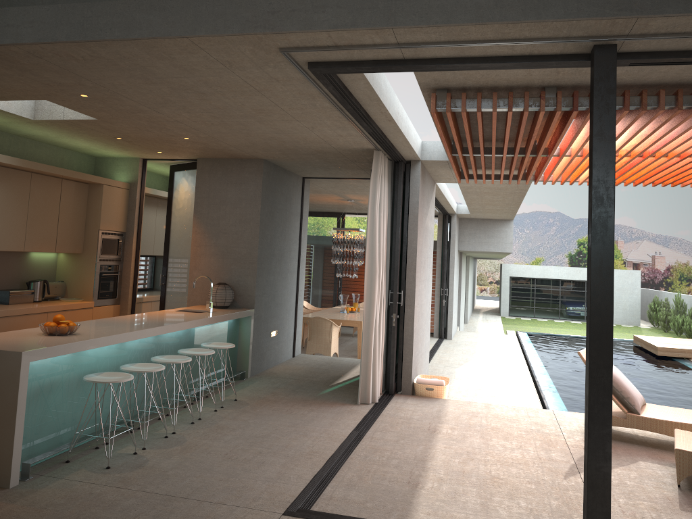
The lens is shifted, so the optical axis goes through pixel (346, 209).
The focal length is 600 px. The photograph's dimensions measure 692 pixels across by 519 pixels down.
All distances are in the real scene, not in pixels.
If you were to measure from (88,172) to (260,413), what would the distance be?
4650mm

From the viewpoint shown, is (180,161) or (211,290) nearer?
(211,290)

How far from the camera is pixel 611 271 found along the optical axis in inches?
131

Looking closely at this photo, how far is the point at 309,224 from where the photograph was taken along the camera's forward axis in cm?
1742

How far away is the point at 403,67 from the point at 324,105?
4.46 feet

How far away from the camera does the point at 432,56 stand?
3.80 metres

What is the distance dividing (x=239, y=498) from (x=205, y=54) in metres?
2.99

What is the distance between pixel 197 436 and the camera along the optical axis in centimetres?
532

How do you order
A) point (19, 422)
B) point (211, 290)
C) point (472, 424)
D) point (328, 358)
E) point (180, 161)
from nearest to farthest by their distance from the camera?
point (19, 422) → point (472, 424) → point (211, 290) → point (180, 161) → point (328, 358)

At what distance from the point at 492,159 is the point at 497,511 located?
3439 mm

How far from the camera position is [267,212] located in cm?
840

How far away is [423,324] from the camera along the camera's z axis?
8599 millimetres

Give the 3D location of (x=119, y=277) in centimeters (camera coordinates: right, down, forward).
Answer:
(-322, 97, 849)

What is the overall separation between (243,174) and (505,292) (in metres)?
25.9

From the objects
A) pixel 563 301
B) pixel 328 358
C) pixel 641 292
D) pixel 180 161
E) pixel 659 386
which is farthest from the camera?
pixel 641 292

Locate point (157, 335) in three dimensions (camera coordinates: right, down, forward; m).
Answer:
(-1.90, 1.27, 6.01)

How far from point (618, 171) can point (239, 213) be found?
4785mm

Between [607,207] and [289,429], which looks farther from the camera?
[289,429]

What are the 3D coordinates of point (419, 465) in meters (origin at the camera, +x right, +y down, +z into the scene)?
(0.61, 2.11, 4.91)

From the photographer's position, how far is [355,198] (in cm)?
1297

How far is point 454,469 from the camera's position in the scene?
485cm

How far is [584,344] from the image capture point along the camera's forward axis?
15973 millimetres
